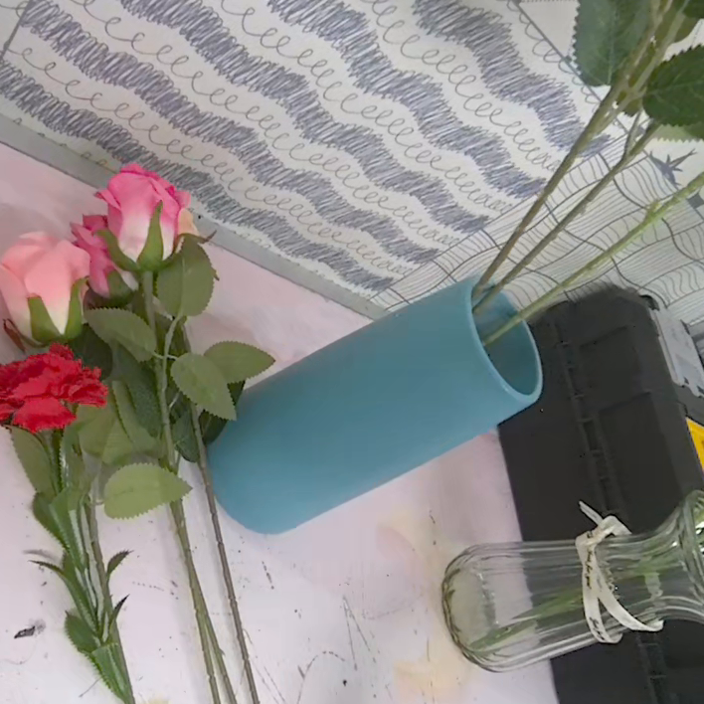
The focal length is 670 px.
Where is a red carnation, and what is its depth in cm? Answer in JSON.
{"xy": [32, 389], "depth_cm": 33.5}
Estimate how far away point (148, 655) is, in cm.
39.5
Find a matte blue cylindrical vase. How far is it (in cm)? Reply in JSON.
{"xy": [390, 397], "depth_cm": 36.3}
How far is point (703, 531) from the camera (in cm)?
50.9
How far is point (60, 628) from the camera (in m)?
0.366
